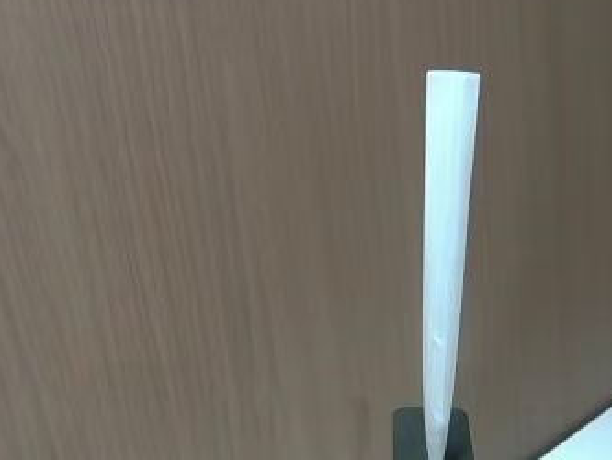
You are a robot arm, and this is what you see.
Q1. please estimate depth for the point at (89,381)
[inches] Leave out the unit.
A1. 13.3

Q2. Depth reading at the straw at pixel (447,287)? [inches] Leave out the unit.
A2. 5.8

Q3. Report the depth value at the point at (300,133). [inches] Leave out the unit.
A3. 15.3

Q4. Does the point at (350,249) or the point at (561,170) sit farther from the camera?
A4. point at (561,170)

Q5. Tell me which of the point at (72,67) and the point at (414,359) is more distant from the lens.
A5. point at (414,359)

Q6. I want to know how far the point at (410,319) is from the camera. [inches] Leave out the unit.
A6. 17.9

